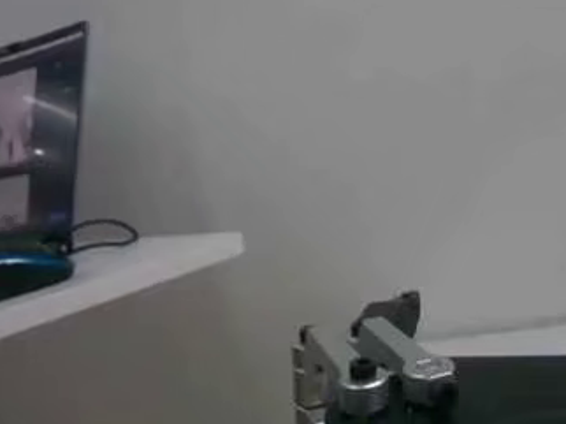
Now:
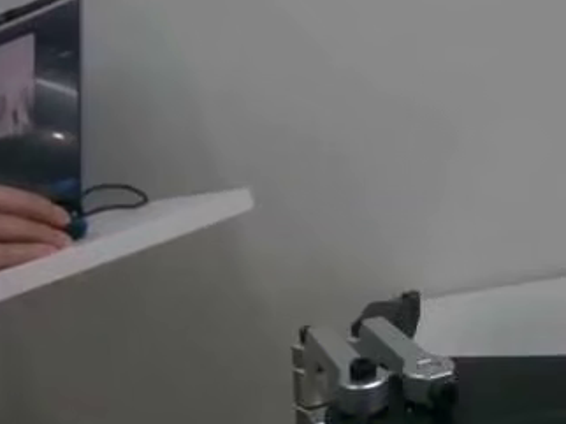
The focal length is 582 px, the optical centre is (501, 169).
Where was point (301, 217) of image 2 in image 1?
[287, 257]
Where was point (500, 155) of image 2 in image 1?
[487, 205]
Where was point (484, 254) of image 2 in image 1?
[467, 301]
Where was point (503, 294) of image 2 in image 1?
[484, 343]
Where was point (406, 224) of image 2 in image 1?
[392, 268]
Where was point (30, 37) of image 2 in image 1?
[32, 71]
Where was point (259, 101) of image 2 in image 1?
[253, 141]
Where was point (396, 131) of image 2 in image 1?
[386, 176]
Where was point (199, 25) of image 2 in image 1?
[199, 65]
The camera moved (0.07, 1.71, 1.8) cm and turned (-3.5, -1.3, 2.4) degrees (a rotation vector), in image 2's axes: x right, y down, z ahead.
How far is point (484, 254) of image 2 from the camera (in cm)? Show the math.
In image 1: (467, 301)
Lens distortion: small
With the camera's turn undone = (467, 301) rotated by (3.5, 1.3, -2.4) degrees = (485, 265)
Parallax in y = 265 - 254 = 11 px
Pixels from centre = 265 - 169 = 96 px
Depth = (focal length * move down - pixels from centre * move ahead) / parallax = (582 * 1.71 - 96 * 1.8) / 11 = (995.22 - 172.8) / 11 = 822.42 / 11 = 74.8 cm
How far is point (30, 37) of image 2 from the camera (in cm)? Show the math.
In image 1: (32, 71)
Lens distortion: too large to triangulate
Estimated depth: about 64.4 cm
